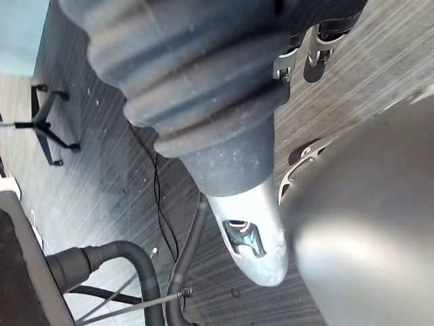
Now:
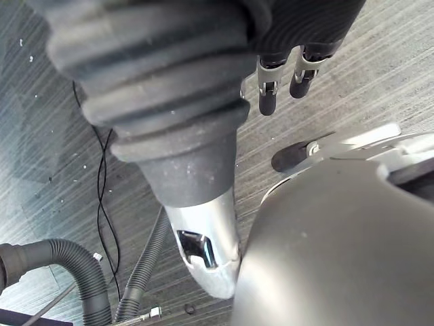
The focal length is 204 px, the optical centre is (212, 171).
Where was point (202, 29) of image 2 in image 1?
on the gripper
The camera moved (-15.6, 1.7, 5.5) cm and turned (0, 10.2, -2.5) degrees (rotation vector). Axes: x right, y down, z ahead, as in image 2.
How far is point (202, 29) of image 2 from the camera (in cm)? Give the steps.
Same point in image 1: it moves with the camera, so can't triangulate
Estimated depth ≈ 4.1 cm
